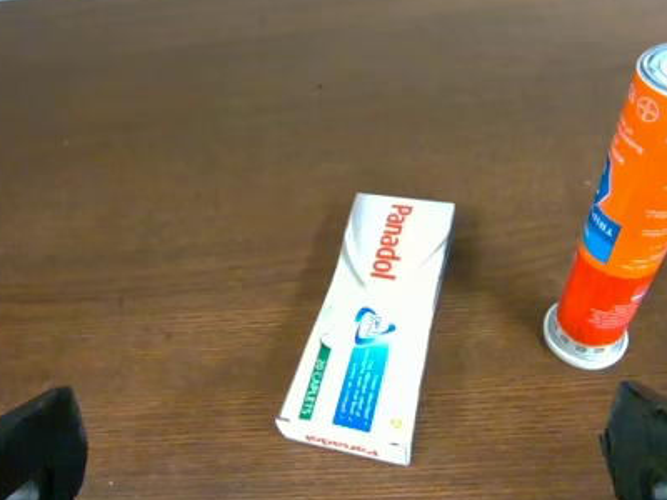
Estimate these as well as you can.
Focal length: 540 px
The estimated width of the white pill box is 4.6 centimeters.
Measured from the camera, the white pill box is 20.3 centimeters away.
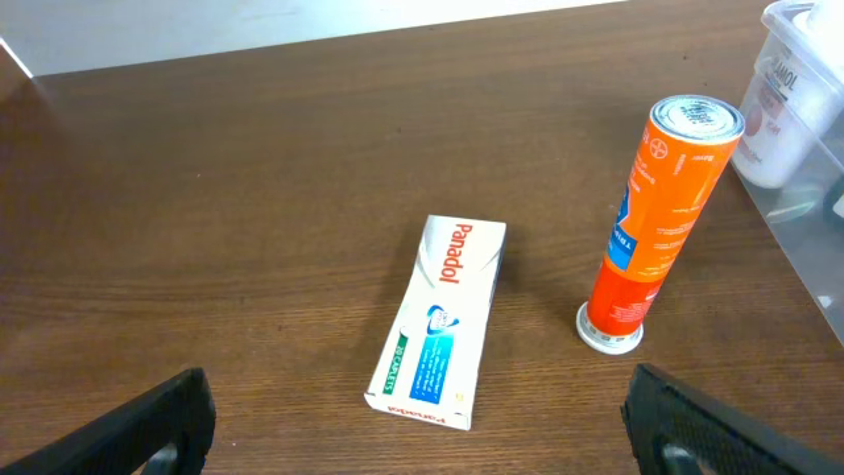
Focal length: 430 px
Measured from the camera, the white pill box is 20.3 centimeters away.
